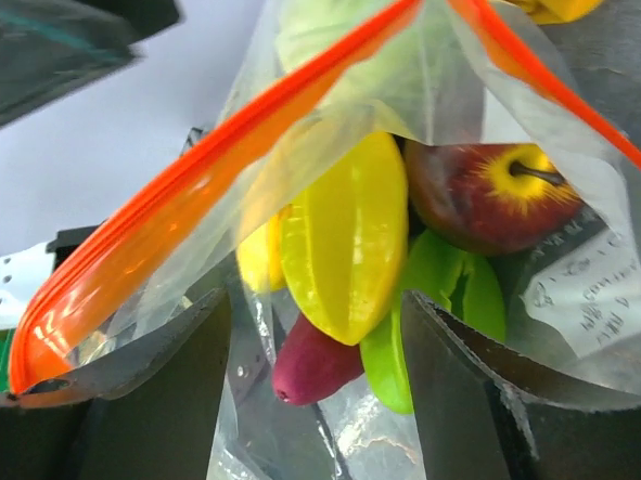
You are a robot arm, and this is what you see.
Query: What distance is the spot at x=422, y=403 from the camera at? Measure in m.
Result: 0.119 m
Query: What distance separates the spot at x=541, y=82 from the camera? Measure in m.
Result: 0.166 m
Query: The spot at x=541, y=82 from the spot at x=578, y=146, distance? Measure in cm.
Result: 2.6 cm
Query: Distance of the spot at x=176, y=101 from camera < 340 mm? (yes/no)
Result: no
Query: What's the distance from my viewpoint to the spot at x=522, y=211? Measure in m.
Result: 0.182 m
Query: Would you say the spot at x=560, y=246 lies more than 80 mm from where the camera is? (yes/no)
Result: yes
